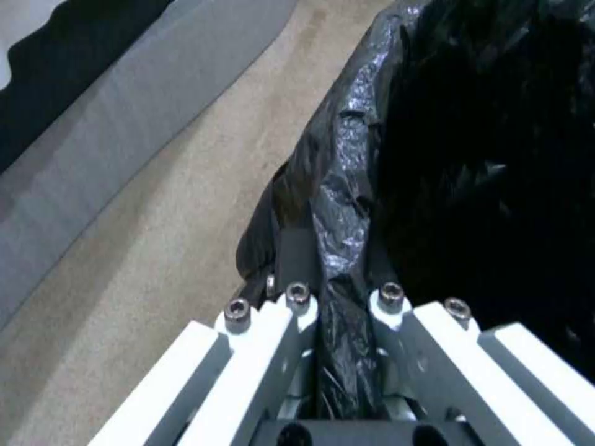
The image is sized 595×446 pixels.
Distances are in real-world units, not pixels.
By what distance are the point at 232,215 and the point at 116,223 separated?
0.21 metres

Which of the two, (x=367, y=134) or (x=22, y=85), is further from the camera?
(x=22, y=85)

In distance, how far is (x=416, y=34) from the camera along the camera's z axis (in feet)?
0.51

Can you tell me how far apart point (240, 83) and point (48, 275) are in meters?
0.51

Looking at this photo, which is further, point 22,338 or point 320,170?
point 22,338

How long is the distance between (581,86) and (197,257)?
513 mm

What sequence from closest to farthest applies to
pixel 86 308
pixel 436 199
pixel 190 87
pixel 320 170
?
1. pixel 320 170
2. pixel 436 199
3. pixel 86 308
4. pixel 190 87

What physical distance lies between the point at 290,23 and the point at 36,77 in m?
0.71

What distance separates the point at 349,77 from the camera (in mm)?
136

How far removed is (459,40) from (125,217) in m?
0.58

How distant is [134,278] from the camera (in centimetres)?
51.2

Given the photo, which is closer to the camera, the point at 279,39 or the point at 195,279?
the point at 195,279

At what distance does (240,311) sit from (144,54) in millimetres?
569

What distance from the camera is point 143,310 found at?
48.7 centimetres

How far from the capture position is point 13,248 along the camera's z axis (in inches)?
17.10

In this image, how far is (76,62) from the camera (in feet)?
1.38

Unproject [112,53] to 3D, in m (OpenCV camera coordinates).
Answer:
(-0.296, -0.201, 0.477)

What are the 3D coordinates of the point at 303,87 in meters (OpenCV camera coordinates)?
(0.014, -0.262, 0.785)

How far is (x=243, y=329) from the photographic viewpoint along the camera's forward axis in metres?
0.09

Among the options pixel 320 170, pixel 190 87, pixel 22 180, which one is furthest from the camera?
pixel 190 87

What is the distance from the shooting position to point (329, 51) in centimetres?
86.5

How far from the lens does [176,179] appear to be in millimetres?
618

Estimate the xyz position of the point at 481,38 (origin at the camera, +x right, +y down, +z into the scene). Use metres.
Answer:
(0.104, -0.078, 0.170)
